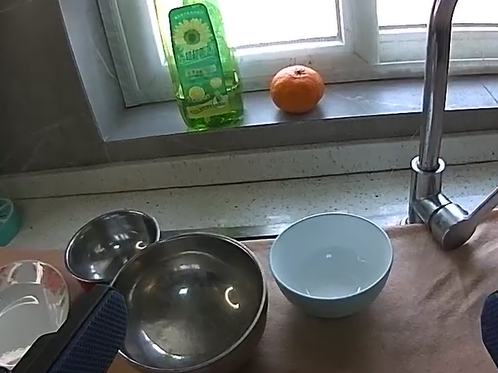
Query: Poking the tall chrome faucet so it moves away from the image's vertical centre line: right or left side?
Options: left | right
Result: left
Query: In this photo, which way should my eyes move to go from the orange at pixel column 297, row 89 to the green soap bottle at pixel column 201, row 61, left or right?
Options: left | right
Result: left
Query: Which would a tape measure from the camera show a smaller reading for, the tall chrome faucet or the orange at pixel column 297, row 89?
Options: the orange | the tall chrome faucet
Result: the tall chrome faucet
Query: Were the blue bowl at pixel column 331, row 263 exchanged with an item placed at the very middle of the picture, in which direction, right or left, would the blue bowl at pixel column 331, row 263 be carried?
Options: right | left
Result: left
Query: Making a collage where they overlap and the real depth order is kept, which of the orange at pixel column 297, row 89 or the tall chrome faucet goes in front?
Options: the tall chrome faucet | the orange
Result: the tall chrome faucet
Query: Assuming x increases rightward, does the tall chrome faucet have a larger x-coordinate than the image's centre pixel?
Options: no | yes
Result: yes
